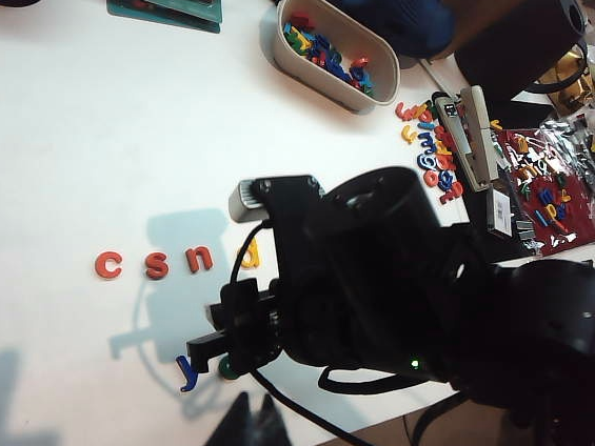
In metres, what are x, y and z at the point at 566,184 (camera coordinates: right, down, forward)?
(0.491, -0.070, 0.876)

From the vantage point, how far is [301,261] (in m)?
0.308

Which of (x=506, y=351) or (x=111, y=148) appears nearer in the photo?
(x=506, y=351)

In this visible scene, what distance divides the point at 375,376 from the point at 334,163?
0.264 meters

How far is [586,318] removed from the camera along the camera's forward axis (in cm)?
19.0

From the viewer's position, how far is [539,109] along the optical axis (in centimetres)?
93.5

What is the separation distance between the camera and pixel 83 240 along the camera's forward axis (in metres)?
0.432

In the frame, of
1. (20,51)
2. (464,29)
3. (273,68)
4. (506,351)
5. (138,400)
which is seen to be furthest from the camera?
(464,29)

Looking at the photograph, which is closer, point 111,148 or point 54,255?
point 54,255

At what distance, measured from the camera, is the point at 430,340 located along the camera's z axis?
0.225 metres

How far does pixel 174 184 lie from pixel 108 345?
0.169 m

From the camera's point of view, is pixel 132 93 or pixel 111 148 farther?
pixel 132 93

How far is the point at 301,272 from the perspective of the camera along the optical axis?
0.997ft

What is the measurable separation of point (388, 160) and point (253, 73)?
220 mm

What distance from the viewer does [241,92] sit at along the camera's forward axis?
1.883ft

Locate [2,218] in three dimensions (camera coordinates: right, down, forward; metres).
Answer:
(-0.247, -0.004, 0.404)

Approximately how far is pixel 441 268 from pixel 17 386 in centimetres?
34.1

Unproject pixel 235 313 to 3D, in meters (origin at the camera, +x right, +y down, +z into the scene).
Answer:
(-0.039, 0.057, 0.301)

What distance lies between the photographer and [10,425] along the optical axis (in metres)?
0.364

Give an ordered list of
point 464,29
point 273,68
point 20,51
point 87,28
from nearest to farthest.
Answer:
point 20,51 < point 87,28 < point 273,68 < point 464,29

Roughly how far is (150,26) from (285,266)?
1.224 ft

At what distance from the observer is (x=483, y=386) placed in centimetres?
20.8

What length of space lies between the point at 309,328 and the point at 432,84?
608 mm
